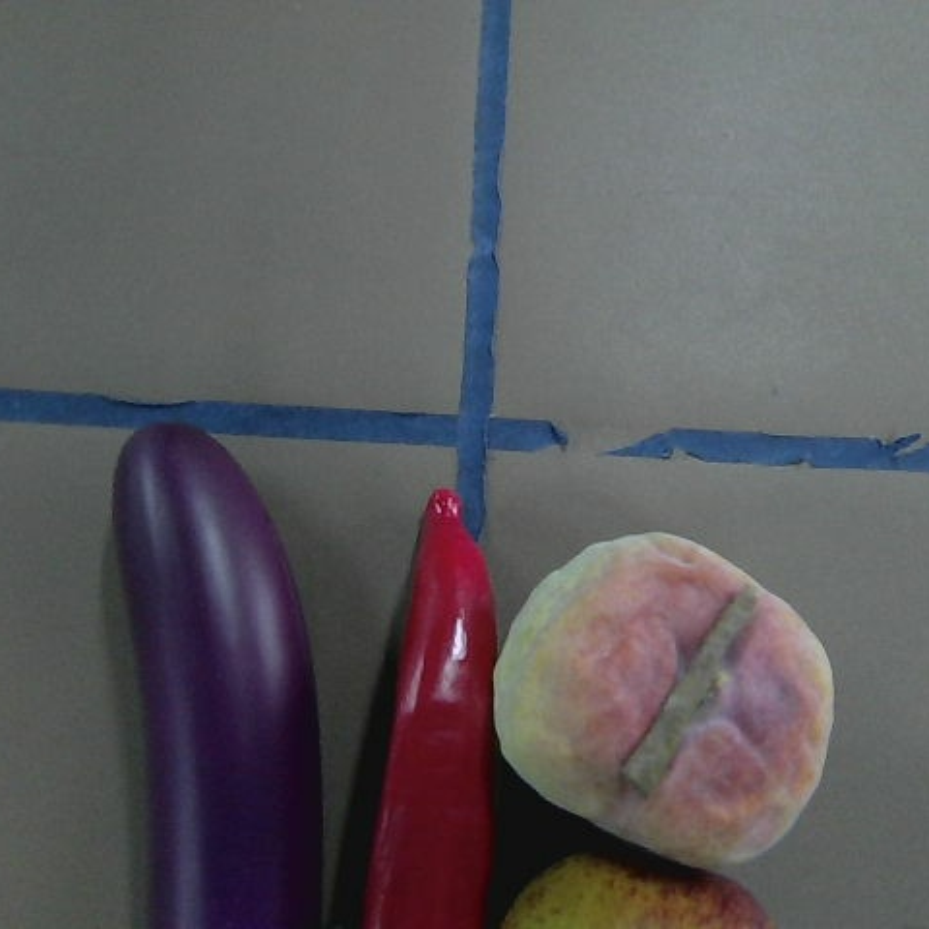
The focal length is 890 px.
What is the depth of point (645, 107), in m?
0.299
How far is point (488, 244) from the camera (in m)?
0.285
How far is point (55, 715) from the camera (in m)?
0.245
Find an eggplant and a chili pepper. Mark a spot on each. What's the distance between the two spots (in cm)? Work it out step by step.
Eggplant: at (219, 637), depth ≈ 22.0 cm
Chili pepper: at (430, 866), depth ≈ 20.4 cm
Difference in the image plane ≈ 7.3 cm
Depth difference = 22.0 - 20.4 = 1.6 cm
Distance = √(difference in the image plane² + depth difference²) = √(7.3² + 1.6²) = 7.5 cm
